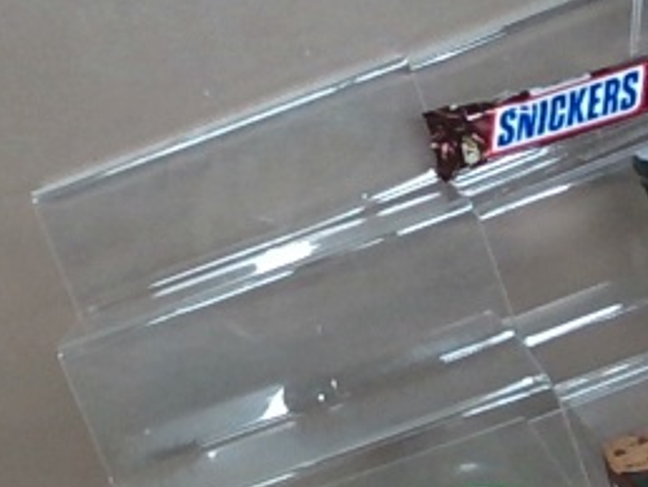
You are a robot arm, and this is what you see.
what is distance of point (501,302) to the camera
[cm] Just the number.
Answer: 49.7
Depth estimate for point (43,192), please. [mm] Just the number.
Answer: 574
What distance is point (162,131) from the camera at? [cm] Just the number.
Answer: 57.3
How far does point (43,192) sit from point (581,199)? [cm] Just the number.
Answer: 31.4
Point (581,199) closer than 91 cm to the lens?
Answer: yes
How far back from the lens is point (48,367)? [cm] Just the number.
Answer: 59.6
